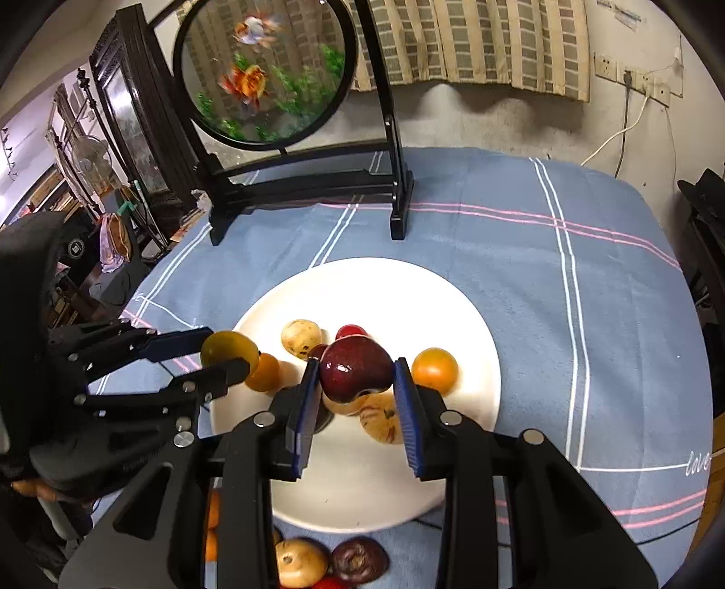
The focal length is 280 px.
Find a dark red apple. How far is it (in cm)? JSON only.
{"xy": [356, 367], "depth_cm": 10.1}
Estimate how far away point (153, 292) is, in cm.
40.0
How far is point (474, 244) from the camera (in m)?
0.30
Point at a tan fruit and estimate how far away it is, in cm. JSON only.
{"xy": [379, 414], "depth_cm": 18.4}
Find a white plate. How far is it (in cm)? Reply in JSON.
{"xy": [358, 483], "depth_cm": 17.9}
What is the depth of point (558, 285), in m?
0.24
